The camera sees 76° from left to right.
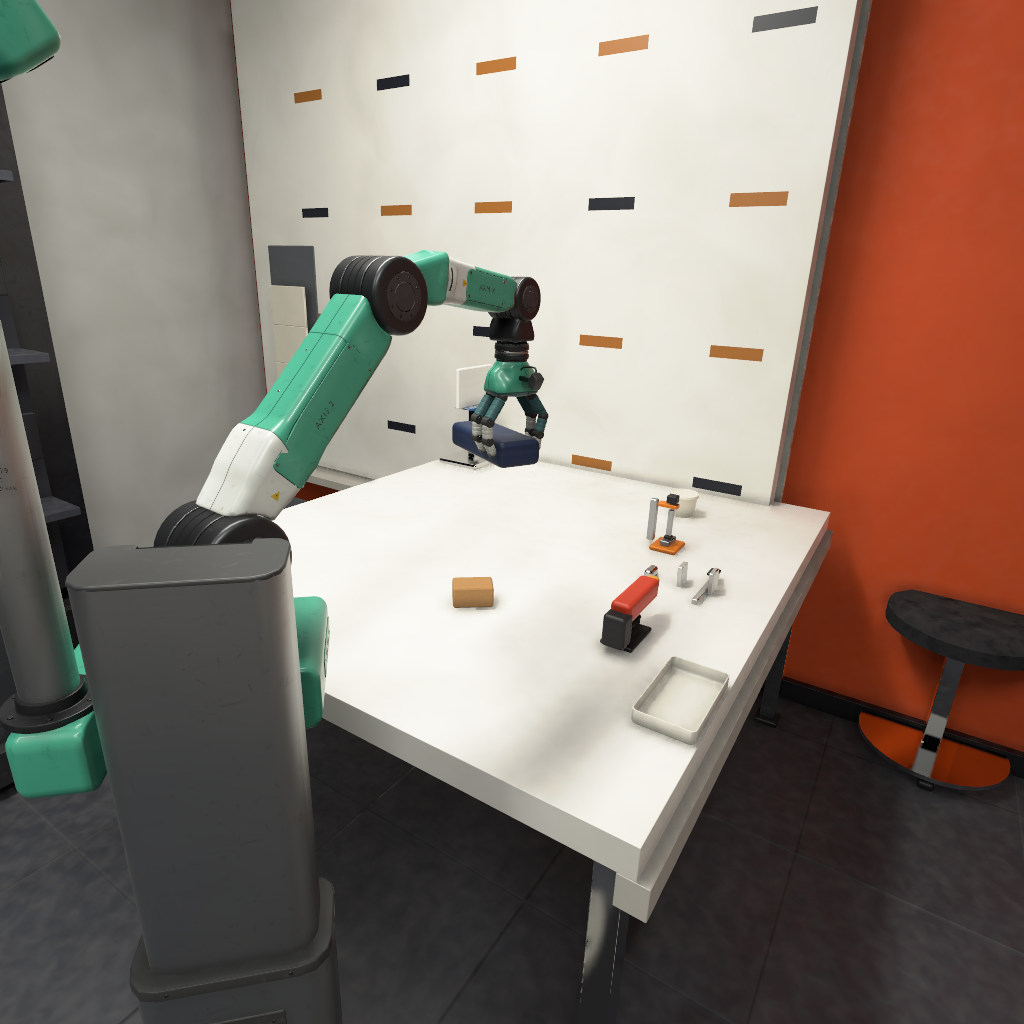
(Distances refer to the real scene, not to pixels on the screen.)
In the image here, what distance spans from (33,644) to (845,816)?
213.1 centimetres

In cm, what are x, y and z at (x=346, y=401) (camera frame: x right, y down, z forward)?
(-20.8, -13.9, 82.2)

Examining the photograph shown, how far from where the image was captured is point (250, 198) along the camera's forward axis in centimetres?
310.8

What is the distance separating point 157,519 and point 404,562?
7.507 ft

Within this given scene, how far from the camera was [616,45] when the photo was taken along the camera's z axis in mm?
2053

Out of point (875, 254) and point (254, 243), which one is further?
point (254, 243)

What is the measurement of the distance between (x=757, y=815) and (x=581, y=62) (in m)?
2.430

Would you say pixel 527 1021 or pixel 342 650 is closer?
pixel 342 650

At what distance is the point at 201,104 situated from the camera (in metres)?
3.101

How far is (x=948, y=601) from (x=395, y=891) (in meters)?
1.895

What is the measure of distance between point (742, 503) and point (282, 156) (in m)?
2.498

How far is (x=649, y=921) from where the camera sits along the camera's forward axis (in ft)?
5.307

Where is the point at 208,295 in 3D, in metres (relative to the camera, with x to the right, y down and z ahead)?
(-1.546, -1.103, 3.327)

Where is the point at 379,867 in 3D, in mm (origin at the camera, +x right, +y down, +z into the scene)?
(-353, 947, 1739)

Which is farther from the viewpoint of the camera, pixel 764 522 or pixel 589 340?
pixel 589 340

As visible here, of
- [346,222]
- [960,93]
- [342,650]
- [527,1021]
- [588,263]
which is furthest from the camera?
[346,222]

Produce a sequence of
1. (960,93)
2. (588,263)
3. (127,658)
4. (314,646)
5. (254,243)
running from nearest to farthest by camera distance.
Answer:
(127,658), (314,646), (960,93), (588,263), (254,243)

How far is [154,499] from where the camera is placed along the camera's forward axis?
3.311m

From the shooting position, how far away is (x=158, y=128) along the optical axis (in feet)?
9.723

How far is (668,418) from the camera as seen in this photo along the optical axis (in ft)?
7.498

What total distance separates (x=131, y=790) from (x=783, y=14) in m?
2.304

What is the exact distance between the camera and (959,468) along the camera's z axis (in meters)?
2.030

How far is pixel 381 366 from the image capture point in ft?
9.658
